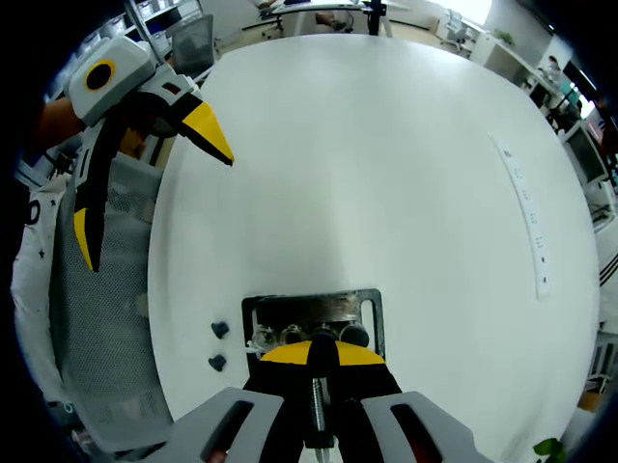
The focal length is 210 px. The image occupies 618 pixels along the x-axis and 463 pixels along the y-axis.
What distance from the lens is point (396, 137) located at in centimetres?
23.8

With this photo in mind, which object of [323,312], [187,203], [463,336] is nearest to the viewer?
[323,312]

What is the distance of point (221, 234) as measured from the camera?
0.216 meters

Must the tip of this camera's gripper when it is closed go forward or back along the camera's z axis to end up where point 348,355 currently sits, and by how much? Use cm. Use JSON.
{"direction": "back", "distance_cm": 3.6}

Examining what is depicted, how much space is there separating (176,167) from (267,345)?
290 millimetres

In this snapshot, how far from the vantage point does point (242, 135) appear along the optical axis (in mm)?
249

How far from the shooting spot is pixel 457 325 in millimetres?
181

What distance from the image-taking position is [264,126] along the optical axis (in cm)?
25.1

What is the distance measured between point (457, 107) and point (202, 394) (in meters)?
0.616

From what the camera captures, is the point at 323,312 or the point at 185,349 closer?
the point at 323,312

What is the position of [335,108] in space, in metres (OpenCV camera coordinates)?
(0.025, -0.203, 0.254)

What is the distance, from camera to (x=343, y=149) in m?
0.235

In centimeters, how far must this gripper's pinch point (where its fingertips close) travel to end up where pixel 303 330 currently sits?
2.5

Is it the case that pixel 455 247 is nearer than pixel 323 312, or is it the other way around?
pixel 323 312

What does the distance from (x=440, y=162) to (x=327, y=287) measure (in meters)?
0.224

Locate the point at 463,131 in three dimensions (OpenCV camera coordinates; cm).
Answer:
(24.5, -19.3, 24.3)

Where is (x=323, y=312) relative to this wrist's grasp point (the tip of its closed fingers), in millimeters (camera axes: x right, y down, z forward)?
(0, -11, 24)

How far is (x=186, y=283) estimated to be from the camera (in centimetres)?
20.5

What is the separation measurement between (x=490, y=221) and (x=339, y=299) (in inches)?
9.32

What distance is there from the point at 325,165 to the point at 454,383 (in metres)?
0.311

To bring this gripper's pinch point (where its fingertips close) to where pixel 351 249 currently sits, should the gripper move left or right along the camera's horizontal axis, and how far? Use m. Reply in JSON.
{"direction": "right", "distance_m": 0.029}

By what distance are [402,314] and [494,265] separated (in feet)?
0.496

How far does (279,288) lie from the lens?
20.0cm

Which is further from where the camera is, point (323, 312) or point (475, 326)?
point (475, 326)

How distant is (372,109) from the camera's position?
25.3cm

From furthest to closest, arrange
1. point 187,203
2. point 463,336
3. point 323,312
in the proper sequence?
point 187,203, point 463,336, point 323,312

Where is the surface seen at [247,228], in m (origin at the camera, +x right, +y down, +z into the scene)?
(-0.078, -0.019, 0.216)
